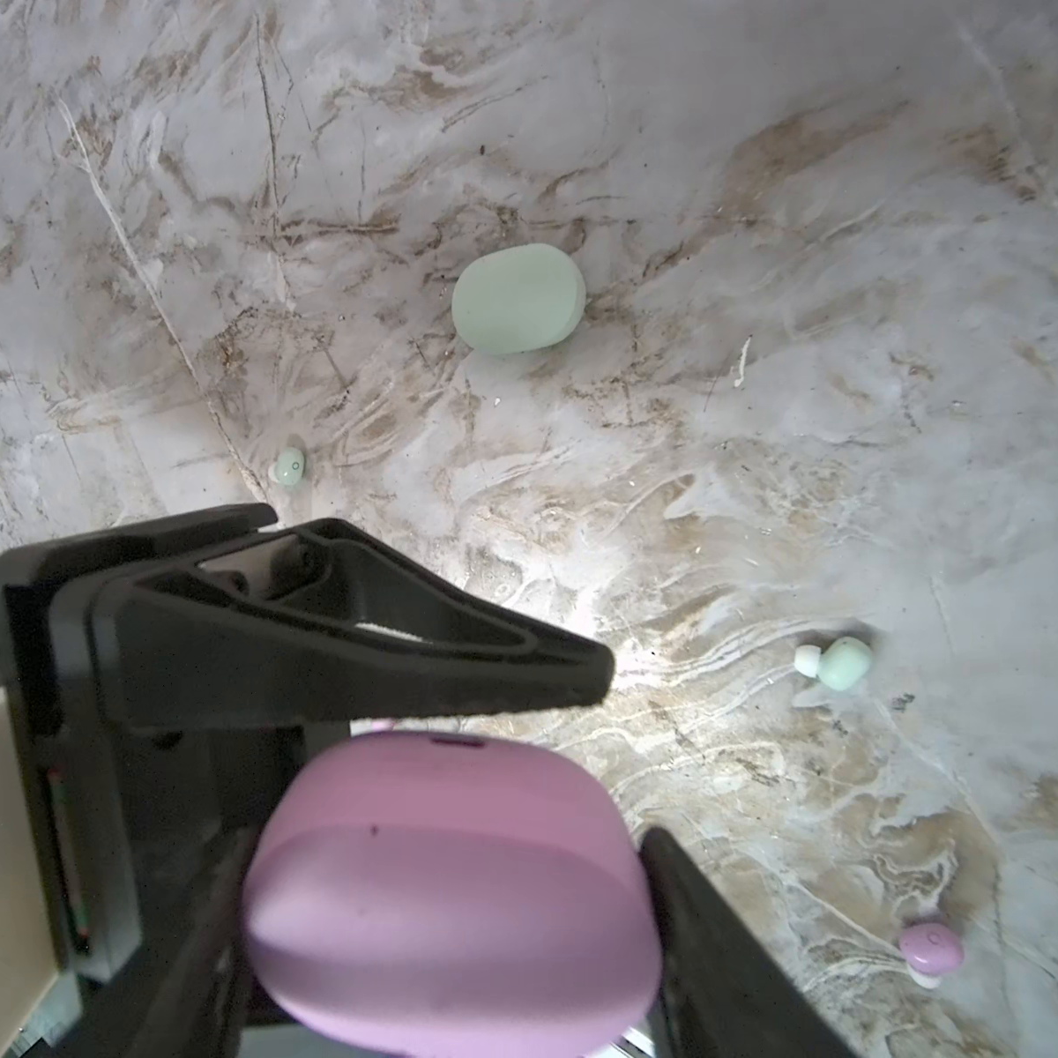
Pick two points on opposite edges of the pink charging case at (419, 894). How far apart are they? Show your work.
True size ≈ 5.5 cm
Edge pixels: (243, 894), (649, 894)
Apparent size = 649 - 243 = 406 px
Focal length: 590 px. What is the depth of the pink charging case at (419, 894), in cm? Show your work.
Depth = focal length · true size / apparent size = 590 · 5.5 / 406 = 8.0 cm
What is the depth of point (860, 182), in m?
0.22
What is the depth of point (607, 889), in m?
0.08
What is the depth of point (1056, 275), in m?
0.20
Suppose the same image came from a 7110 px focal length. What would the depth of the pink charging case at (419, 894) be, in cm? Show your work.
Depth = focal length · true size / apparent size = 7110 · 5.5 / 406 = 96.3 cm
